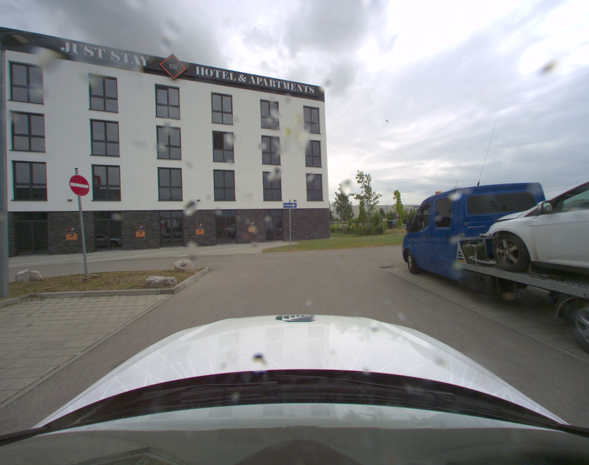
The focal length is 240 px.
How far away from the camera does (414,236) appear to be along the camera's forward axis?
695cm

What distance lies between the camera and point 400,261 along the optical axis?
9.20 meters

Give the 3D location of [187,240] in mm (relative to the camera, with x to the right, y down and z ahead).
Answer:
(-8372, 583, 18603)

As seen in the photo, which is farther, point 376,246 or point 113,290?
point 376,246

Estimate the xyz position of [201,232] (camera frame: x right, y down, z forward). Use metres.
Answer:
(-7.43, -0.02, 18.94)

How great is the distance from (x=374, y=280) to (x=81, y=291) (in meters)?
7.16

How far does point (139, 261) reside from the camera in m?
11.5

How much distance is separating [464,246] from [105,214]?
21048 mm

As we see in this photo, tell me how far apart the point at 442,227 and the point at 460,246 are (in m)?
0.65

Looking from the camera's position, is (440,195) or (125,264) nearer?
(440,195)

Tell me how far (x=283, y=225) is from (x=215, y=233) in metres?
5.90

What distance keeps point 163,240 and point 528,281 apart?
20.1 m

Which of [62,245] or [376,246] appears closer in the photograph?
[376,246]

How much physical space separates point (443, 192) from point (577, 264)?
9.52ft

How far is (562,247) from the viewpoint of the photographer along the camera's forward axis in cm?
310

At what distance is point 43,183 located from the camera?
15835 mm

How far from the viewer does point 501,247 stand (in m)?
4.06

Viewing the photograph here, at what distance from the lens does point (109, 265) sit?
10.2 metres

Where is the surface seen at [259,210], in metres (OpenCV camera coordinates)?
(-3.08, -1.92, 20.58)

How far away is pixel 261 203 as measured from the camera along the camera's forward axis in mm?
20625

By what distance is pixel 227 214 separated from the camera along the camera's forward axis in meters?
19.8

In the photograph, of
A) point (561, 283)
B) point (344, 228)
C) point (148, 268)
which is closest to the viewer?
point (561, 283)

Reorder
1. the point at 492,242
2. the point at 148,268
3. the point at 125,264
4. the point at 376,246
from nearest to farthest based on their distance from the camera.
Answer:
the point at 492,242 → the point at 148,268 → the point at 125,264 → the point at 376,246
